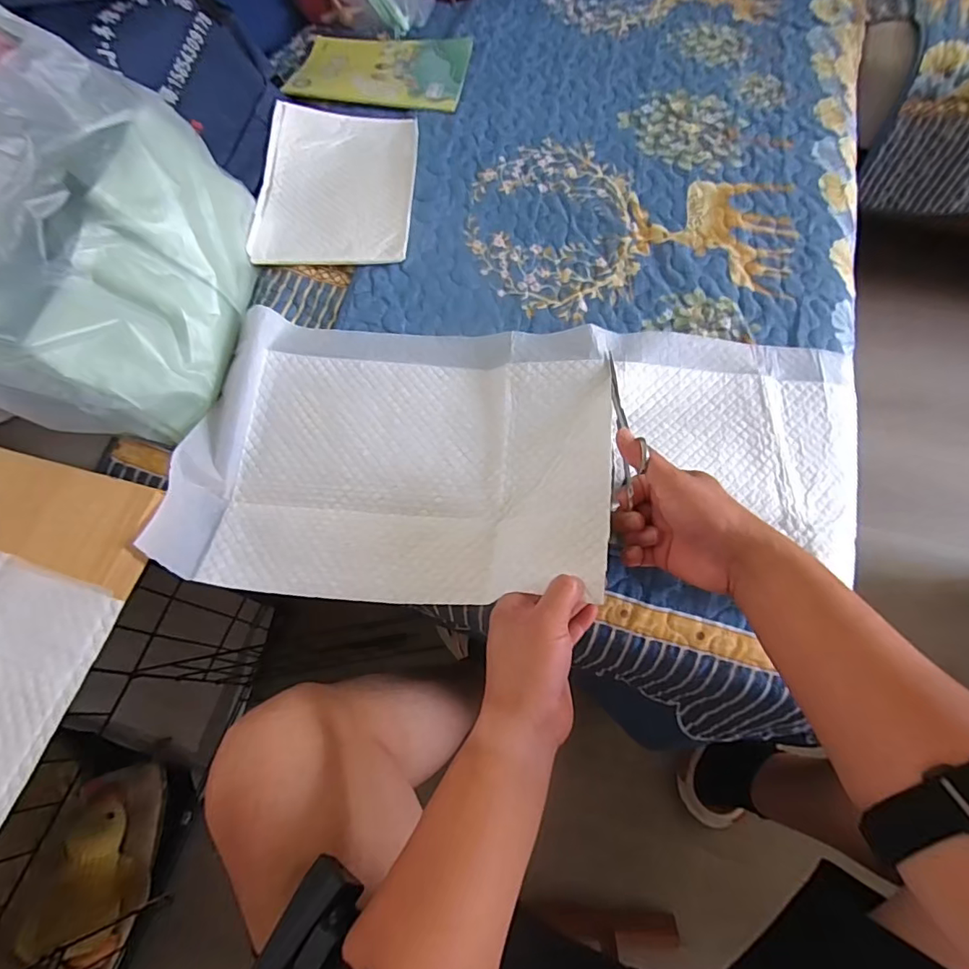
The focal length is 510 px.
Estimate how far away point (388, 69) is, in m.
0.774
